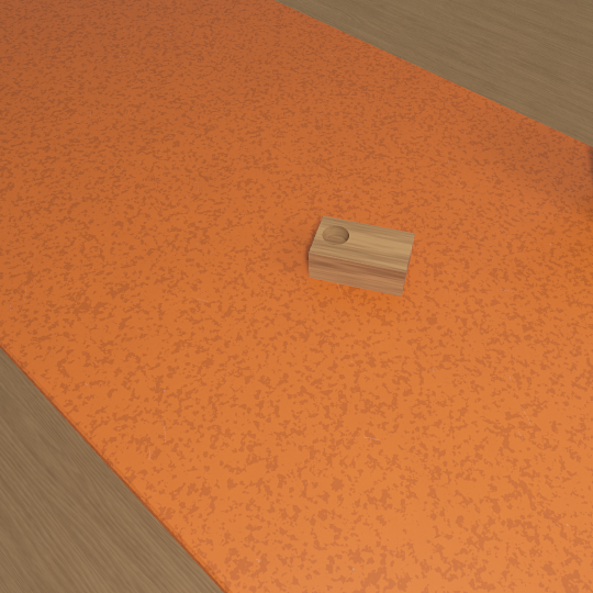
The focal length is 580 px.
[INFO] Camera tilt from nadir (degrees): 39
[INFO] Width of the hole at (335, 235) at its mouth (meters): 0.021
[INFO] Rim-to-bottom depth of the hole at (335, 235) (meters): 0.012
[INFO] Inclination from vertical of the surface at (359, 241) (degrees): 90
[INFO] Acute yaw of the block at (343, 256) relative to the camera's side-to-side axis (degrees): 17
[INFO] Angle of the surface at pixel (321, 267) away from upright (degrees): 0
